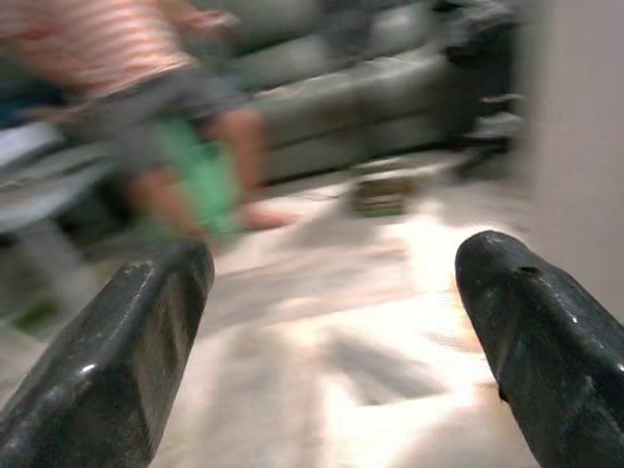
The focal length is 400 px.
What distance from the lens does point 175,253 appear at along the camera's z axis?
0.272 feet

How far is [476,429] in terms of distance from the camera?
78.8 centimetres

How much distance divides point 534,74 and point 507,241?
3.247ft

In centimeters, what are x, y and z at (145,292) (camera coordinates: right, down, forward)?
(-2.9, 1.0, 6.8)

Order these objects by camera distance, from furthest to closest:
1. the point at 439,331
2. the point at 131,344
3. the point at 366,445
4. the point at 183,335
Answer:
the point at 439,331
the point at 366,445
the point at 183,335
the point at 131,344

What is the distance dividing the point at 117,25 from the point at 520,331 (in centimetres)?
130.0

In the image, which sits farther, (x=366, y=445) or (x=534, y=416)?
(x=366, y=445)

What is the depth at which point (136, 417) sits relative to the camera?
0.063 metres

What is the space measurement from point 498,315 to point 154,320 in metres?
0.067

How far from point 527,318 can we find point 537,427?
0.019 metres

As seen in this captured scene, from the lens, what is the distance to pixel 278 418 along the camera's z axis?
89.1 centimetres

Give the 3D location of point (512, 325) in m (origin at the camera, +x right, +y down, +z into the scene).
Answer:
(0.038, 0.018, 0.076)

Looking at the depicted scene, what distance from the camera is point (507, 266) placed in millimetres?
80

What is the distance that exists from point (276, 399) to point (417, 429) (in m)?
0.326

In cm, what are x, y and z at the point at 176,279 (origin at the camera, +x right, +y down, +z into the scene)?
(-2.7, 0.9, 7.7)

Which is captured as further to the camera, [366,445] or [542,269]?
[366,445]

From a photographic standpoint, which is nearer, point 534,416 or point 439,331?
point 534,416

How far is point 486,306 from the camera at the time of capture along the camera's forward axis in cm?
8.7

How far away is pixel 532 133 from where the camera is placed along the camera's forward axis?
884 millimetres

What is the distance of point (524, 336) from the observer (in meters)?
0.072

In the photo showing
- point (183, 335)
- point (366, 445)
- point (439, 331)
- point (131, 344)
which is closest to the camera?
point (131, 344)

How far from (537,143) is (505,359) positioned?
951mm

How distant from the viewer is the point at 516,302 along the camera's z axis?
0.075m
